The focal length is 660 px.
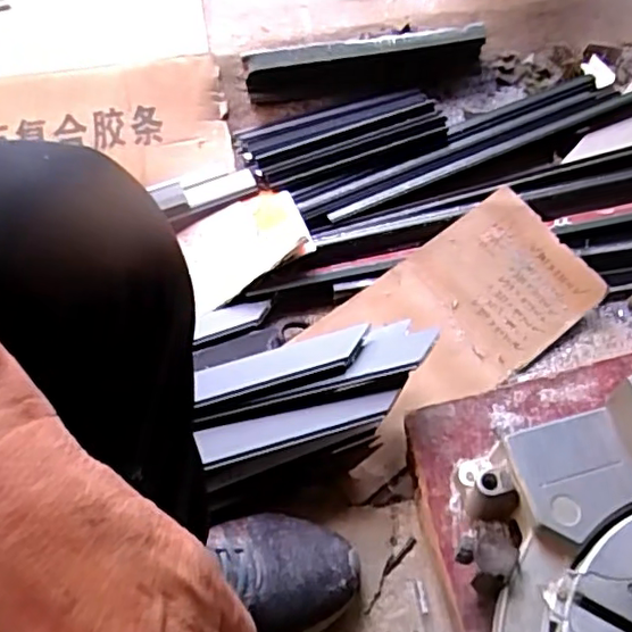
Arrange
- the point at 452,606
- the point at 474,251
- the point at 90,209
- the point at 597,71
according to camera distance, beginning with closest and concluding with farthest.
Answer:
the point at 90,209, the point at 452,606, the point at 474,251, the point at 597,71

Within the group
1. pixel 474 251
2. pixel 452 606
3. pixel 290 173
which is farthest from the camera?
pixel 290 173

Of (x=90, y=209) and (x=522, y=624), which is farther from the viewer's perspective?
(x=522, y=624)

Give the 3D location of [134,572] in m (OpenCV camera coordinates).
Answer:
(-0.047, 0.067, 0.193)

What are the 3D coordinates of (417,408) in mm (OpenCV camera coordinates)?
(109, 96, 706)

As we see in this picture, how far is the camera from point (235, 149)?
0.926 metres

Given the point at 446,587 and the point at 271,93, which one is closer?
the point at 446,587

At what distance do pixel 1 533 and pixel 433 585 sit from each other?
54.4cm

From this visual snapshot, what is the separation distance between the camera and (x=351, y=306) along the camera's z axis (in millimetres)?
778

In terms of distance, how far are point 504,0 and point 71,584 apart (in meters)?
1.090

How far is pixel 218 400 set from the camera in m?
0.659

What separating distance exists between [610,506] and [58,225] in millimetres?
498

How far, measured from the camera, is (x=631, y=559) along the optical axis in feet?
1.795

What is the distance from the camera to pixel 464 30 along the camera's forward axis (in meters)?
0.925

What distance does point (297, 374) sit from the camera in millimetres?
662

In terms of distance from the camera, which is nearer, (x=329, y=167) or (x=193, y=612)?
(x=193, y=612)

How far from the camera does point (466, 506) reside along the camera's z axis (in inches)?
25.31

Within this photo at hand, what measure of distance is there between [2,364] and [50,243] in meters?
0.137

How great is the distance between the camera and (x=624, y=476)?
58.2cm

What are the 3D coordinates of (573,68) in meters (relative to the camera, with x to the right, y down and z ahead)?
(0.417, -0.401, 0.999)

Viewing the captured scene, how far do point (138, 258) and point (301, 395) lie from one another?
34.3 cm

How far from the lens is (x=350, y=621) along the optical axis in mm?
636

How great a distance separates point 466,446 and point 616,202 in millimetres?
403
